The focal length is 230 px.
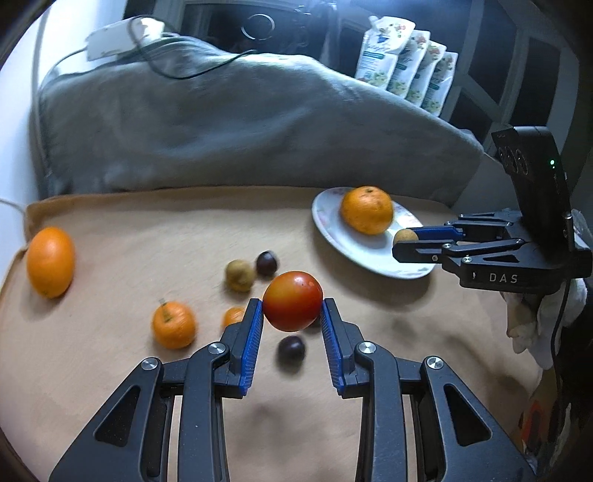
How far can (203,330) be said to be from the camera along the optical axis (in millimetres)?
170

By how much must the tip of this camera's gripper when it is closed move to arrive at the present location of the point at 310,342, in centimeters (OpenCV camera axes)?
(1.5, 4.7, 5.2)

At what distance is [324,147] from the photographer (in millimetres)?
278

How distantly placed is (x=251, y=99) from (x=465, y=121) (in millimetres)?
1669

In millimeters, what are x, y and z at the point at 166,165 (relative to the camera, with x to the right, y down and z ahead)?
(-150, -96, 230)

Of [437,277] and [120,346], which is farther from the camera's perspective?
[437,277]

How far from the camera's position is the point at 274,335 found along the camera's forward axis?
181 mm

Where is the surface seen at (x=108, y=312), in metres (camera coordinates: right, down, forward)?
(-0.167, 0.060, 0.150)

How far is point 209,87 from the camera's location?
0.642 feet

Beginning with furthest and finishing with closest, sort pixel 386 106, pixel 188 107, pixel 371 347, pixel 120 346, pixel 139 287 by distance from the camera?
pixel 386 106 > pixel 188 107 > pixel 139 287 > pixel 120 346 > pixel 371 347

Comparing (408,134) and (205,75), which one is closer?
(205,75)

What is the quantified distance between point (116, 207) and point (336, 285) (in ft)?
0.967

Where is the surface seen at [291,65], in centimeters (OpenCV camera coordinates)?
(-0.1, -21.6, 20.9)

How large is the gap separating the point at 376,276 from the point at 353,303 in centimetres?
5.4

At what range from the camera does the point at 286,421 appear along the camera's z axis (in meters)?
0.129

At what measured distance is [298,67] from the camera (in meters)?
0.212

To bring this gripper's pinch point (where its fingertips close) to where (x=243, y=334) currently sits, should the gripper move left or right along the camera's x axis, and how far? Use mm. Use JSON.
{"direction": "left", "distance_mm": 20}

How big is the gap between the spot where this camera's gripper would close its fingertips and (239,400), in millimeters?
86

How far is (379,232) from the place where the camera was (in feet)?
0.931

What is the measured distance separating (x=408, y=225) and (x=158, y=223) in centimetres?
34.4

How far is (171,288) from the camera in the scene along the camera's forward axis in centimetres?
18.8

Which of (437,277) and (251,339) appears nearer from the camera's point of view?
(251,339)

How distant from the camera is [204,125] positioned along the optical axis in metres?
0.220

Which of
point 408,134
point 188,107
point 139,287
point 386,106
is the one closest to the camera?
point 139,287

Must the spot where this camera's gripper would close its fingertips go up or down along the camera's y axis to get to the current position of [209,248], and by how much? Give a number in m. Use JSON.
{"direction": "up", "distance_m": 0.032}

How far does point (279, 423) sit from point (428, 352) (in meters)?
0.164

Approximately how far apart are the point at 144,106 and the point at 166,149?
6.3 cm
